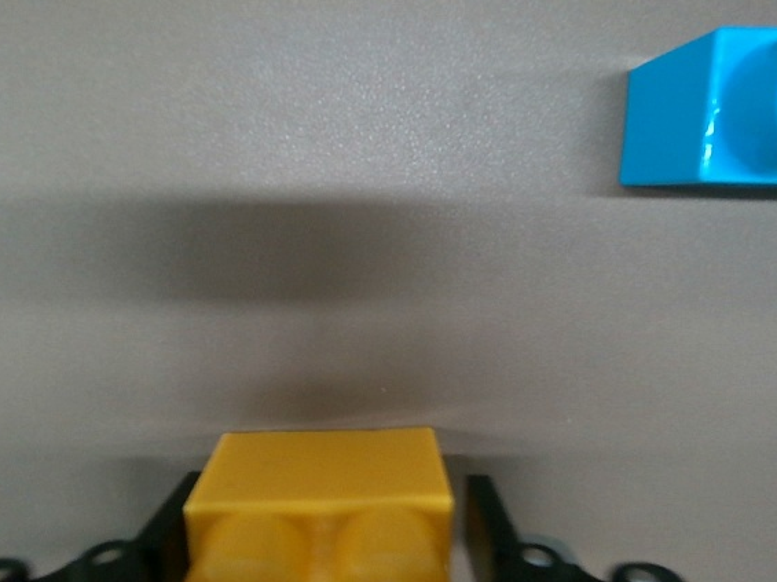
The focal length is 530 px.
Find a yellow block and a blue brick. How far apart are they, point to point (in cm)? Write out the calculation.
Yellow block: at (321, 526), depth ≈ 12.1 cm
Blue brick: at (719, 109), depth ≈ 10.6 cm
Gap in the image plane ≈ 12.2 cm
Depth gap = 12.1 − 10.6 = 1.5 cm
Straight-line distance = √(gap in the image plane² + depth gap²) = √(12.2² + 1.5²) = 12.3 cm
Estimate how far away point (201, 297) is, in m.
0.144
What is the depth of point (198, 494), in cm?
12.5
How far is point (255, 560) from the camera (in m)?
0.108
